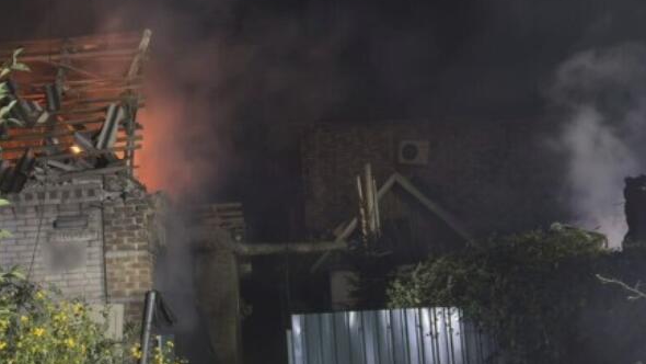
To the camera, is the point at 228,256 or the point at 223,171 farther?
the point at 223,171

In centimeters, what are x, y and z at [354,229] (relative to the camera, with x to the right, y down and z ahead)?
(67, 106, 1884)

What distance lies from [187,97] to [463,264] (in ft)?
47.7

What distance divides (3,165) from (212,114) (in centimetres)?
1280

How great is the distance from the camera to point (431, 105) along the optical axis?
23541mm

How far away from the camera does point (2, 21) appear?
17.4 m

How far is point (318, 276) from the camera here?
54.7 feet

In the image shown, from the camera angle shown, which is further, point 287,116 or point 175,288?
point 287,116

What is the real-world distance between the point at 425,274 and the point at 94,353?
142 inches

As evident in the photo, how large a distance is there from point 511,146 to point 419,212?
3.35m

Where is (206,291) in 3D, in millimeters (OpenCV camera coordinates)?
(-1863, 1739, 13369)

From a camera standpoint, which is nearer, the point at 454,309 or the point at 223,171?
the point at 454,309

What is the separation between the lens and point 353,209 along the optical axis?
73.3 feet

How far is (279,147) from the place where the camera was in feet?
77.3

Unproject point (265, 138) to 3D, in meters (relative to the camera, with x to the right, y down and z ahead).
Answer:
(-1.63, -1.20, 23.78)

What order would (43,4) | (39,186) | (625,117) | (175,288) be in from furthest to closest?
(625,117) > (43,4) > (175,288) > (39,186)

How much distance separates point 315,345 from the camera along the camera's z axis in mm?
8240

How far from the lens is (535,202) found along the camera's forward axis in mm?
22409

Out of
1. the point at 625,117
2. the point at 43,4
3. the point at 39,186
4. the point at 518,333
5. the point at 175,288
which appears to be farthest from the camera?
the point at 625,117

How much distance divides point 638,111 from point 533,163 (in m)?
2.79

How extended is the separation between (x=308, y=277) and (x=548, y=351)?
29.8ft

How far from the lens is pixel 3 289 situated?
8.32 m

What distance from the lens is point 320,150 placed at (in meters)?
22.4
